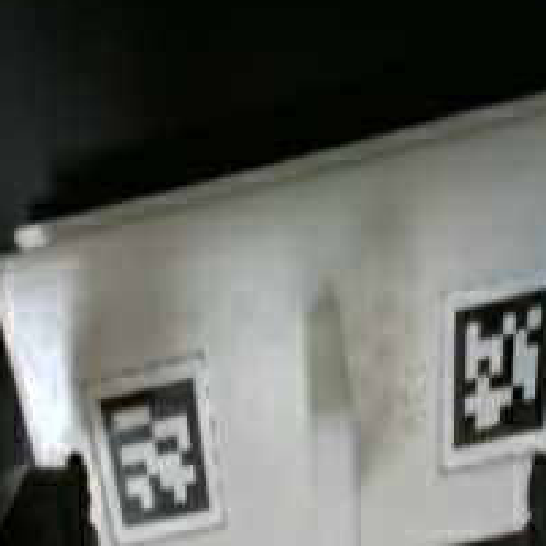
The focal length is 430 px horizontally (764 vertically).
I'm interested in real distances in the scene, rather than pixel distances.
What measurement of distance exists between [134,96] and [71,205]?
20mm

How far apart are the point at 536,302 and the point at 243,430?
6.2cm

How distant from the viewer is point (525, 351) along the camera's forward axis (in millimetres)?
89

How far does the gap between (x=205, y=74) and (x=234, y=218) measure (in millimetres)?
19

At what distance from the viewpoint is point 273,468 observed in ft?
0.31

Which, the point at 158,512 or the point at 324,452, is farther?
the point at 158,512

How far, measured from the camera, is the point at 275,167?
0.282ft

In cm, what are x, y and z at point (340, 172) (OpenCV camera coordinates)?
(1.3, -1.1, 8.1)

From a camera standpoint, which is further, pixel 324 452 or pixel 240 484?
pixel 240 484

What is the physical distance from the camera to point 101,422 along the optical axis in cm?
9.2

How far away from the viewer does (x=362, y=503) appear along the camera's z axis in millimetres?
97

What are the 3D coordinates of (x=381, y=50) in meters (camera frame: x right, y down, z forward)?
(0.022, -0.025, 0.087)

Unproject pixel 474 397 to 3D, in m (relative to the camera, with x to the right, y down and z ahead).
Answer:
(0.043, 0.015, 0.091)

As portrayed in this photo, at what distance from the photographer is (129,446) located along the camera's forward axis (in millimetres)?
93

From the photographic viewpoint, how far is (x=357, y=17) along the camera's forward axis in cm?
8.5

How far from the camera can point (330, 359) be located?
7.8 centimetres

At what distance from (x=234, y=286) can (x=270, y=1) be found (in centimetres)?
3.2

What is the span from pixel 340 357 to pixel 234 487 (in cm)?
3.3

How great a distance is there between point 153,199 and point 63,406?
3.1 centimetres

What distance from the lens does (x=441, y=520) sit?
99 millimetres
